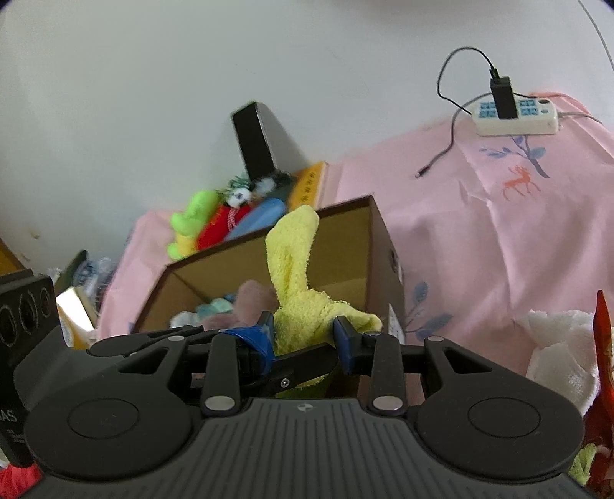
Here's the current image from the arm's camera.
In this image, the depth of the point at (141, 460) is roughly 3.4 centimetres.
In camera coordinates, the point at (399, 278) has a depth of 28.1 centimetres.
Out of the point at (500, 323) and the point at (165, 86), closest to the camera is the point at (500, 323).
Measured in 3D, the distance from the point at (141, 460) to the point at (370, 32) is 58.1 centimetres.
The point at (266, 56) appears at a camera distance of 45.8 centimetres.
